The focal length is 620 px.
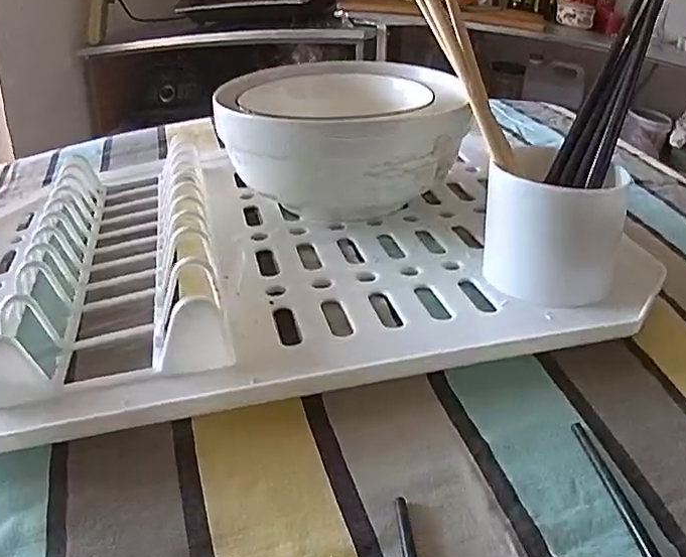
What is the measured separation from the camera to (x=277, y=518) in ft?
0.632

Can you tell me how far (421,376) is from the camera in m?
0.254

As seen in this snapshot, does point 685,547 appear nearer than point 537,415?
Yes

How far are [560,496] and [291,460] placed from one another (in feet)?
0.320

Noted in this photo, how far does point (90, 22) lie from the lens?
4.577ft

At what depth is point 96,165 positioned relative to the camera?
0.510 metres

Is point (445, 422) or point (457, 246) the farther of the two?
point (457, 246)

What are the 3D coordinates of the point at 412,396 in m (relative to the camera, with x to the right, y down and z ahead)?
(0.028, 0.047, 0.243)

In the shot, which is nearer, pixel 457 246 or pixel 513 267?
pixel 513 267

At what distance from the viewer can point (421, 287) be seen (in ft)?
1.005

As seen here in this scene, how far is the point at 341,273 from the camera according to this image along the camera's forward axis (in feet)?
1.049

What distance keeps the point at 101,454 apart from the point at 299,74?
11.62 inches

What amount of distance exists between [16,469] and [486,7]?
149.0cm

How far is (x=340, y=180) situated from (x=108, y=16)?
146.9cm

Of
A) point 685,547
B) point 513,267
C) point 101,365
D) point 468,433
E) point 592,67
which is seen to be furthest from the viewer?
point 592,67

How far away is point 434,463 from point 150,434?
0.361ft

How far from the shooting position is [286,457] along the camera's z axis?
0.216m

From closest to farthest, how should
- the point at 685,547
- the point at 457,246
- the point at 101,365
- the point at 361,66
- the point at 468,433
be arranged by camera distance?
the point at 685,547, the point at 468,433, the point at 101,365, the point at 457,246, the point at 361,66

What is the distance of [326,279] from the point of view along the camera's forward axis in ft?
1.034

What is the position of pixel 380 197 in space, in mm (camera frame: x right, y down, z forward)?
(20, -46, 346)

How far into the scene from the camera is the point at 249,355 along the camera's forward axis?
25.7cm

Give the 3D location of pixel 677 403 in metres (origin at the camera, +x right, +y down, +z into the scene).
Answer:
(0.147, 0.049, 0.240)
